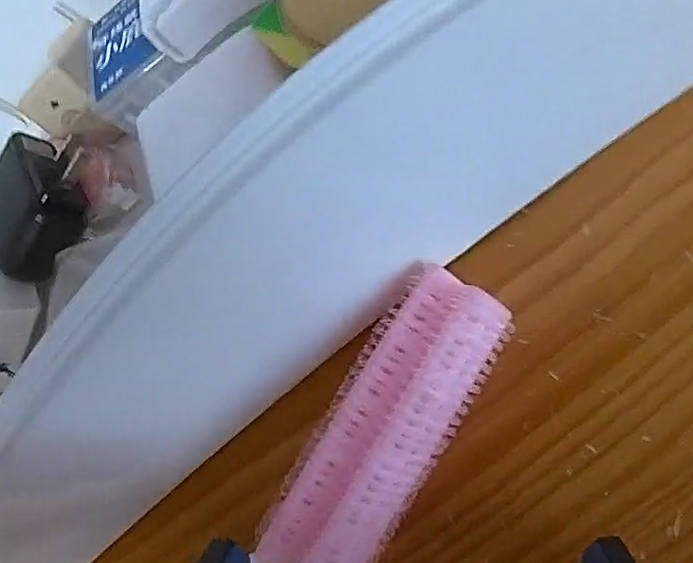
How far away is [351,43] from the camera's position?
68 millimetres

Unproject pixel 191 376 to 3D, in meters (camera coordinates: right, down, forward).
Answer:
(-0.032, 0.018, 0.115)

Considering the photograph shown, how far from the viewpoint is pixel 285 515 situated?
0.120 metres

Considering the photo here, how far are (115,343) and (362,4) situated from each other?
0.066 metres

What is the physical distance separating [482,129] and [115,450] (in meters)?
0.100

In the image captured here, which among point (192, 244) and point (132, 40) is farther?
point (132, 40)

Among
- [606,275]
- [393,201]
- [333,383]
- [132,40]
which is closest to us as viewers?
[393,201]

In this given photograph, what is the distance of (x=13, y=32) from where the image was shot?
239 mm

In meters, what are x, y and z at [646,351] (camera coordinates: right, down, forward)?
(0.065, 0.013, 0.116)

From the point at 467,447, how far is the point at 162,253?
83 mm

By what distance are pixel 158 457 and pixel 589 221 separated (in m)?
0.119

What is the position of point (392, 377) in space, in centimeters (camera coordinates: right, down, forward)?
(0.9, 2.0, 11.8)

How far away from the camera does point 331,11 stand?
3.47 inches

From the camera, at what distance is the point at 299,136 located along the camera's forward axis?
77 mm

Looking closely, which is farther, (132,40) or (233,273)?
(132,40)

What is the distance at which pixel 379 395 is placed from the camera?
11.9 cm

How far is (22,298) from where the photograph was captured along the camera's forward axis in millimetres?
190

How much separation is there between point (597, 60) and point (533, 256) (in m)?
0.052

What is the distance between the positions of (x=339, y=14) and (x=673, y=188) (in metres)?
0.087

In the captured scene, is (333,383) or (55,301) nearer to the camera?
(333,383)

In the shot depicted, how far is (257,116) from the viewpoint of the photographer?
0.070 metres

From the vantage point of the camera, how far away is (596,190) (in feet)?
0.431

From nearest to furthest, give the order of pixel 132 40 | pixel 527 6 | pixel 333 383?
1. pixel 527 6
2. pixel 333 383
3. pixel 132 40
